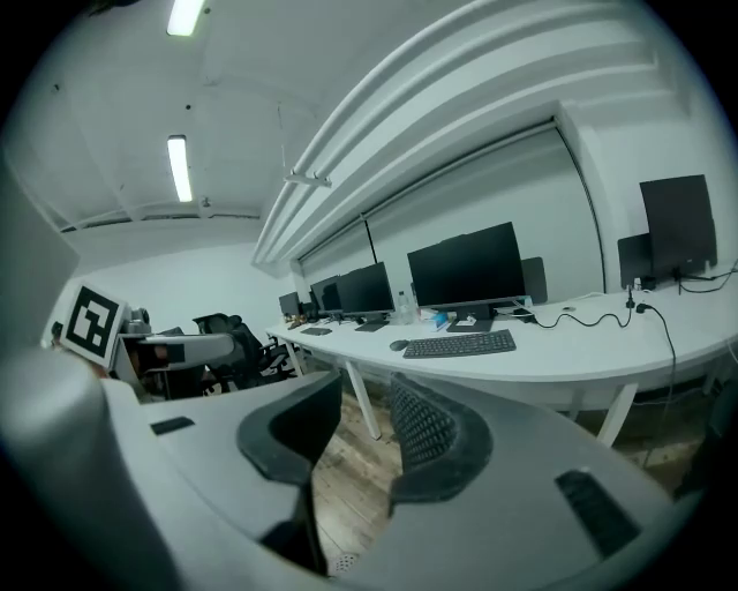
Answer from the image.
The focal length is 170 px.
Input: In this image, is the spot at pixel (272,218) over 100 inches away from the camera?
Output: no
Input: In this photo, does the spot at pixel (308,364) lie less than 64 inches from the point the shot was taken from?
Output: no
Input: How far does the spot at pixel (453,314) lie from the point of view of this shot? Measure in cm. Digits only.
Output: 98.5
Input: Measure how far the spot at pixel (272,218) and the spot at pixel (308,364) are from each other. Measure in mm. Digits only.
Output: 2220
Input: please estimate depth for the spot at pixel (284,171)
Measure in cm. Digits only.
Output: 227.8
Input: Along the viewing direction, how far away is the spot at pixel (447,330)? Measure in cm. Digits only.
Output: 80.6
